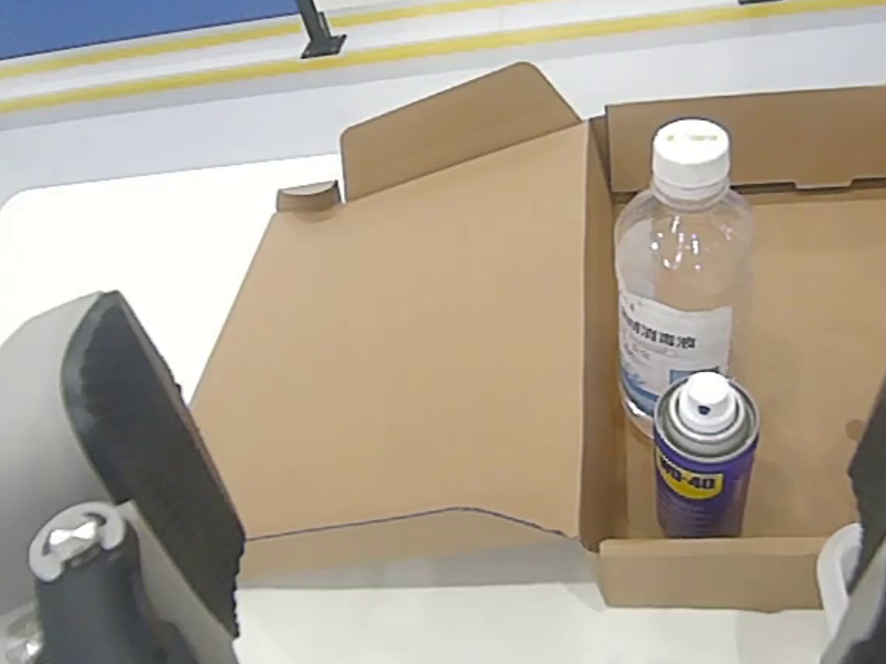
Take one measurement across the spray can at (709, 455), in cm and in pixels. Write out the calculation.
Physical span ≈ 4.1 cm
Opposite edges: (655, 455), (755, 455)
Span in pixels = 755 - 655 = 100 px
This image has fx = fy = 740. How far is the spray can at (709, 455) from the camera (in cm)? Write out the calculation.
Distance = focal length · physical span / span in pixels = 740 · 4.1 / 100 = 30.3 cm
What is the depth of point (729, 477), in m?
0.311
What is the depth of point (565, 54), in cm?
222.5
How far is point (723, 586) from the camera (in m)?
0.325
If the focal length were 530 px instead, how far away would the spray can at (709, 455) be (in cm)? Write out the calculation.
Distance = focal length · physical span / span in pixels = 530 · 4.1 / 100 = 21.7 cm
